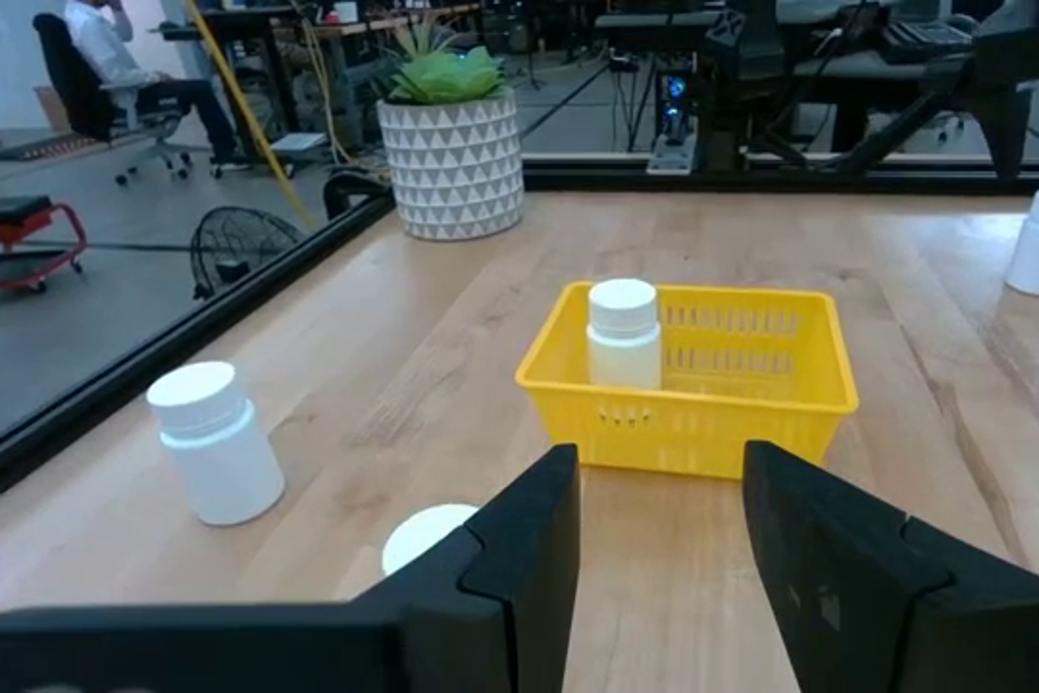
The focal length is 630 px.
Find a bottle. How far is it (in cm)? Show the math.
Pixel: (624, 335)
Opposite edges: (587, 333), (660, 333)
Apparent size = 660 − 587 = 73 px
Physical size ≈ 3.7 cm
Distance from the camera = focal length × physical size ÷ apparent size = 630 × 3.7 ÷ 73 = 31.9 cm
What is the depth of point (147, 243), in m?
2.999
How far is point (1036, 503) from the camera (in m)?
0.286
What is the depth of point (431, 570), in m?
0.063
